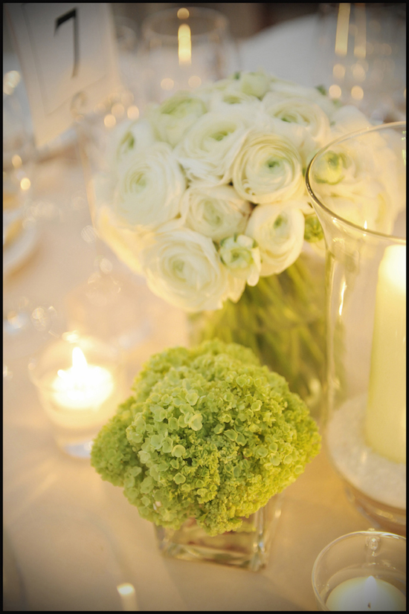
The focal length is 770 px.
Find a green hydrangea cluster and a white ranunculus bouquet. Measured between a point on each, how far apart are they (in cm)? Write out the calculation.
Green hydrangea cluster: pixel (205, 438), depth ≈ 47.4 cm
White ranunculus bouquet: pixel (218, 185), depth ≈ 52.3 cm
Offset across the image ≈ 16.4 cm
Depth offset = 52.3 − 47.4 = 4.9 cm
Straight-line distance = √(offset across the image² + depth offset²) = √(16.4² + 4.9²) = 17.1 cm
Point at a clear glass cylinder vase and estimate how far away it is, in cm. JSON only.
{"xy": [279, 325], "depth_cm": 60.5}
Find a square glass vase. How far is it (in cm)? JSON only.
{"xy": [227, 542], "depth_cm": 52.4}
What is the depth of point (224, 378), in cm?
49.7
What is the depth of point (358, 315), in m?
0.50
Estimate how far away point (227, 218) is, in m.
0.53
